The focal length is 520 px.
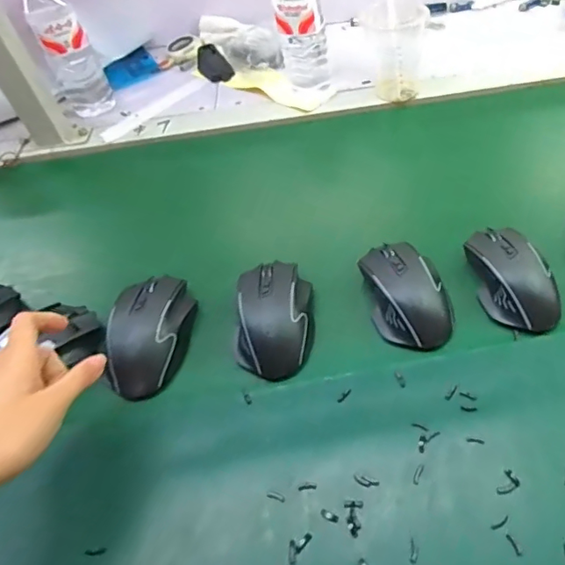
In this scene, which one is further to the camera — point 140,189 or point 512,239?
point 140,189

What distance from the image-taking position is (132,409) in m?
0.51

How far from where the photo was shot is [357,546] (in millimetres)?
402

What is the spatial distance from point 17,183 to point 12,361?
0.43m

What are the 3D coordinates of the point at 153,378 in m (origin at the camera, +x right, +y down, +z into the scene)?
(-0.107, 0.076, 0.515)

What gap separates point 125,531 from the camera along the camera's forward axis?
1.483 feet

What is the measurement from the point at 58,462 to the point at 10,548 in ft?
0.19

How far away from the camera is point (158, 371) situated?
515 millimetres

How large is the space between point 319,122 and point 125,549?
1.821ft

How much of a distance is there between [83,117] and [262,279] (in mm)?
485

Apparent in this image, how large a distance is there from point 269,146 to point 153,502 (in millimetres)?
481

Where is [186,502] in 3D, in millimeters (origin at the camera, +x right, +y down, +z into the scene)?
(-64, 155, 449)

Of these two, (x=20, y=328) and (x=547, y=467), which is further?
(x=20, y=328)

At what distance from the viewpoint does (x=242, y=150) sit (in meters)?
0.76

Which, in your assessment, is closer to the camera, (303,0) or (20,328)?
(20,328)

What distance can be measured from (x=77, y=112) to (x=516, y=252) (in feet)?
2.25

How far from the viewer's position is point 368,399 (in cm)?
45.9

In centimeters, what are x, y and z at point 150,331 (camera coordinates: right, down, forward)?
(-11.3, 3.6, 51.9)

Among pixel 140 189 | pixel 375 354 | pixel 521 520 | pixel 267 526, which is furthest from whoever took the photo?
pixel 140 189

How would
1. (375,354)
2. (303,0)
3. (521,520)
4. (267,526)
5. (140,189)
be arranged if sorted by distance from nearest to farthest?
1. (521,520)
2. (267,526)
3. (375,354)
4. (303,0)
5. (140,189)

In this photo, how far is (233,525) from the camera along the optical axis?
42.9cm

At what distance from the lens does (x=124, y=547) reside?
0.45 metres

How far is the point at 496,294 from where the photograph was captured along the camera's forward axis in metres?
0.48
